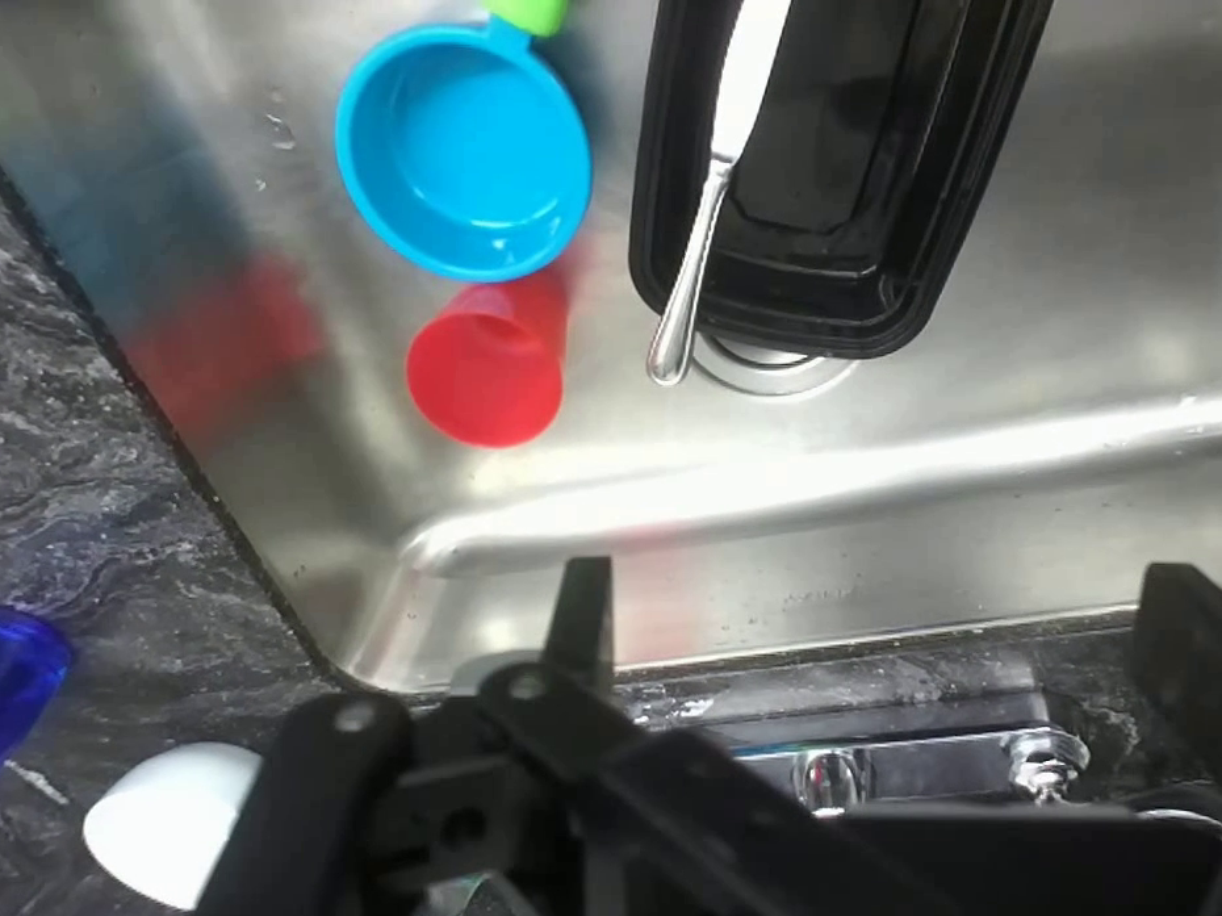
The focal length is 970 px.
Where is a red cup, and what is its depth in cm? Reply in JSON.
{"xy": [484, 363], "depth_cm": 47.0}
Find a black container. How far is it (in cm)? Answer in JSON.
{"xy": [898, 70], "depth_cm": 43.7}
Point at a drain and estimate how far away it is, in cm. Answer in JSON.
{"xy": [764, 372], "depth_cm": 55.0}
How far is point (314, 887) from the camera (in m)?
0.083
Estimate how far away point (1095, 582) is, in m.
0.480
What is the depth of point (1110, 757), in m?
0.502
